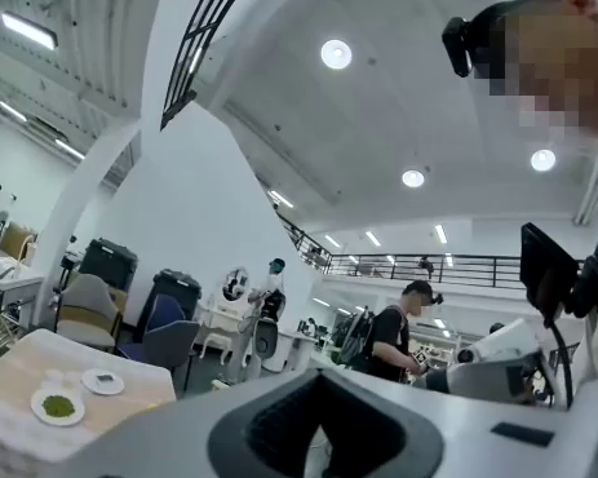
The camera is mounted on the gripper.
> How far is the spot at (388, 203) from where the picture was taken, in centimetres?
Roughly 587.5 cm
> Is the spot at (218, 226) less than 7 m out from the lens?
Yes
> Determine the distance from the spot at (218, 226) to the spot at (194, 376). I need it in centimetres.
Roughly 220.3 cm
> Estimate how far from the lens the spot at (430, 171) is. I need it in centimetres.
Roughly 463.8 cm
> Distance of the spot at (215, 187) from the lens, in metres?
Roughly 3.129 m
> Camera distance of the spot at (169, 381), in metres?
Roughly 0.616 m
